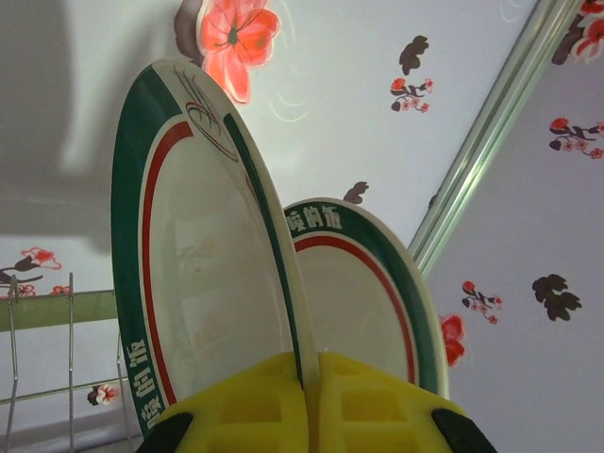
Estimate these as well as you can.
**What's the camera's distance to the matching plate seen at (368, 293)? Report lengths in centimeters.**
Approximately 19.1 cm

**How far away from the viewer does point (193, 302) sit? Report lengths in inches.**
Approximately 7.2 in

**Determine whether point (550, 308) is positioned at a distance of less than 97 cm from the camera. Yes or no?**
Yes

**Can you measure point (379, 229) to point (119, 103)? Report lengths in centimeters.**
Approximately 25.2 cm

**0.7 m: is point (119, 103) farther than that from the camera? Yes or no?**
No

